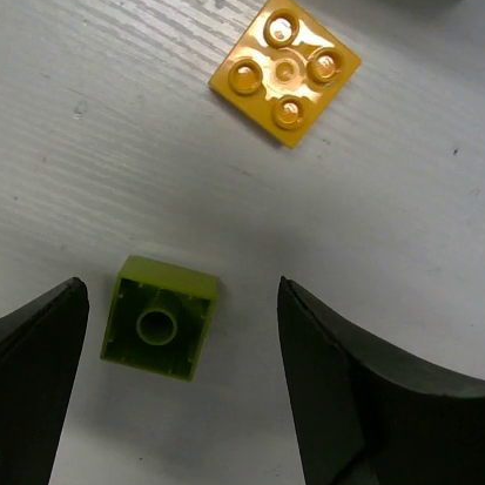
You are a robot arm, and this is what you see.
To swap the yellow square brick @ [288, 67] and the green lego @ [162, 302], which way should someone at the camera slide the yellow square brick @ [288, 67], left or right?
left
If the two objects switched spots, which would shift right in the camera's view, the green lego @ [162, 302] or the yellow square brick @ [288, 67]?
the green lego
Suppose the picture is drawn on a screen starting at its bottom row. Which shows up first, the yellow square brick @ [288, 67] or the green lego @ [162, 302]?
the green lego
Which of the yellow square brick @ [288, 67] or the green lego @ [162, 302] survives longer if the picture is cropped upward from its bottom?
the yellow square brick
